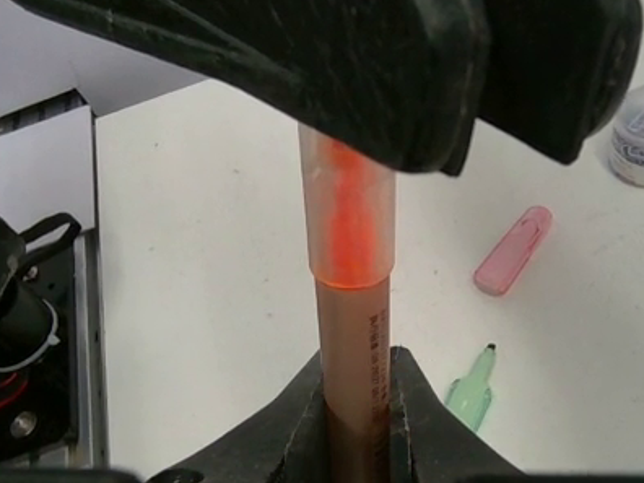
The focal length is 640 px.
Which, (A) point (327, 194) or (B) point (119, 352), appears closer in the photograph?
(A) point (327, 194)

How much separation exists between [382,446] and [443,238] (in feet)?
1.308

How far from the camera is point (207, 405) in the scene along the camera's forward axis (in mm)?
460

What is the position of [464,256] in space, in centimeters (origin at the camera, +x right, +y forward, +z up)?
(11.0, 48.3, -1.1)

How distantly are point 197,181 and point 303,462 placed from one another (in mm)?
550

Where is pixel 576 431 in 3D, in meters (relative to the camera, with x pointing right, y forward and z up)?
(0.159, 0.377, -0.119)

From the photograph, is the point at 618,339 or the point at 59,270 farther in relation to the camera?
the point at 59,270

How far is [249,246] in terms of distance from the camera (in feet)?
1.792

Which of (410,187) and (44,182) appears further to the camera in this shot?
(44,182)

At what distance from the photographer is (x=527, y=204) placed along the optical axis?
498 millimetres

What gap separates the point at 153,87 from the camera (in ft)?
2.523

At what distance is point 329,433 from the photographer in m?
0.108

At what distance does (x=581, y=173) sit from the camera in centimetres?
50.3

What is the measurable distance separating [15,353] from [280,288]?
200mm

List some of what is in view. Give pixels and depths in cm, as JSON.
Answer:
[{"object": "green marker", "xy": [472, 387], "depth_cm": 40.4}]

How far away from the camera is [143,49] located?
8.1cm

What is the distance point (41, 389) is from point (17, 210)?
224 millimetres

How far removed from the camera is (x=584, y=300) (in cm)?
43.2
